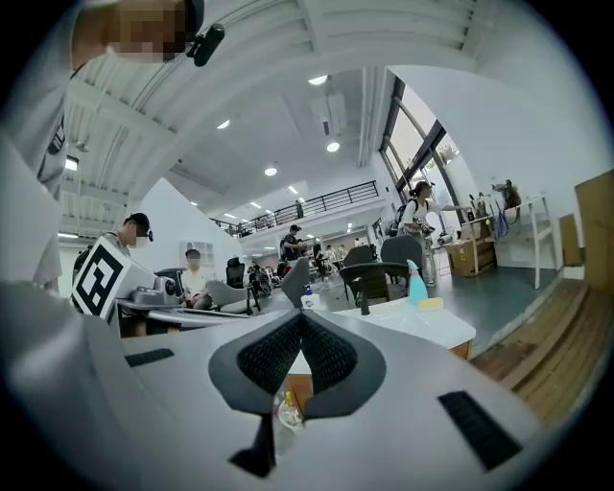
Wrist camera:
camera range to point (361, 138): 4.46 meters
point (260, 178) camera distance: 6.23 meters
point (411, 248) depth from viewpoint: 1.28 meters
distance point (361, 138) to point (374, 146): 0.68 meters
